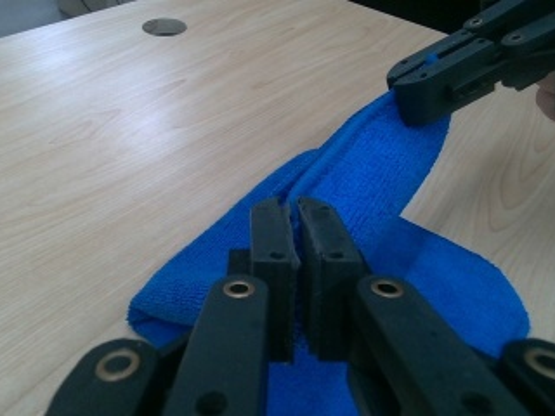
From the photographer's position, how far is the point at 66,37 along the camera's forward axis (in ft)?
1.231

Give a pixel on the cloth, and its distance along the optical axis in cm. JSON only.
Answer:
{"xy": [366, 186], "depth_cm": 14.8}

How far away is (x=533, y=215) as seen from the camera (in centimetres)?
27.1

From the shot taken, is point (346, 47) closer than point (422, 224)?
No

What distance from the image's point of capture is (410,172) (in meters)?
0.162

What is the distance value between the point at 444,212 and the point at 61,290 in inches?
9.47

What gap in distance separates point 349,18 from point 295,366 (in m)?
0.452

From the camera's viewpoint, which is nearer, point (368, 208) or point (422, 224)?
point (368, 208)

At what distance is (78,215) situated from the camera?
8.74 inches

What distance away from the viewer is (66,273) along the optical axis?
0.195 metres

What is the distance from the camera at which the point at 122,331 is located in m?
0.178

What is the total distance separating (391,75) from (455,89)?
2.8 cm

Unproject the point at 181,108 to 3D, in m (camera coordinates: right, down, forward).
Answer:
(-0.081, -0.084, 0.310)

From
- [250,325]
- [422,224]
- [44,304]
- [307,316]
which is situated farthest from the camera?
[422,224]

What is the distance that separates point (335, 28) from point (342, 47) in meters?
0.050

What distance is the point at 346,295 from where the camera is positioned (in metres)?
0.077

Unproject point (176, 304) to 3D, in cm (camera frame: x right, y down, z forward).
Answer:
(-4.7, 4.5, 17.2)

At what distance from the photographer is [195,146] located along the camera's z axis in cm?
27.9
